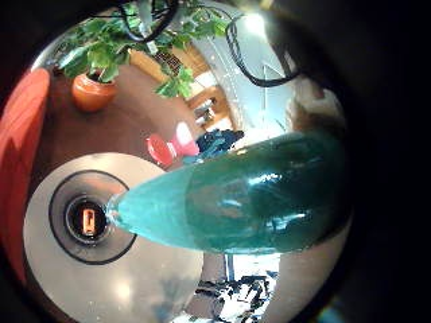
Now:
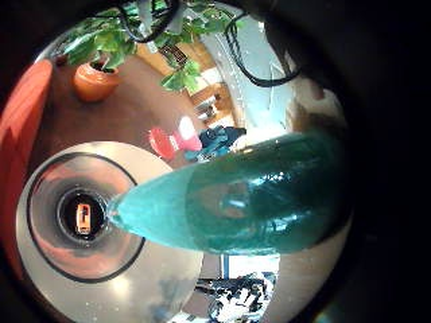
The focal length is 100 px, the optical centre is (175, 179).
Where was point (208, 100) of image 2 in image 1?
[204, 103]
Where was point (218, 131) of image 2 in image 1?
[216, 134]
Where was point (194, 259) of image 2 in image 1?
[194, 259]
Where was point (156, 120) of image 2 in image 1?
[154, 128]
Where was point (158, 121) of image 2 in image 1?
[155, 129]
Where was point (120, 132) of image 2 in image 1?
[119, 142]
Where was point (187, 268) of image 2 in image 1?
[188, 268]
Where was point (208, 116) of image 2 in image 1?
[205, 120]
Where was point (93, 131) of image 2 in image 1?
[93, 141]
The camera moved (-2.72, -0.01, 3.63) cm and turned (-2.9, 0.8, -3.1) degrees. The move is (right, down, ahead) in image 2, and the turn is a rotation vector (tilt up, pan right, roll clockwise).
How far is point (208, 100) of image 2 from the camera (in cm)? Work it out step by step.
Match in image 1: (204, 103)
Lens distortion: too large to triangulate
Estimated depth: about 485.9 cm
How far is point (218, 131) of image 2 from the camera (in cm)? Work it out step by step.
Match in image 1: (216, 134)
Lens distortion: too large to triangulate
Estimated depth: about 200.7 cm
